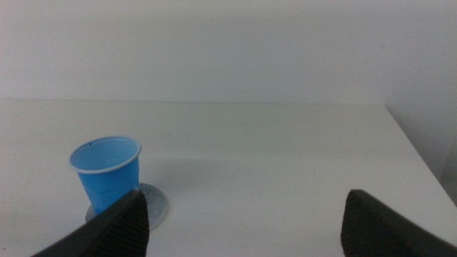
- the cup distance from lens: 35.8 centimetres.
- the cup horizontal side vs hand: Left.
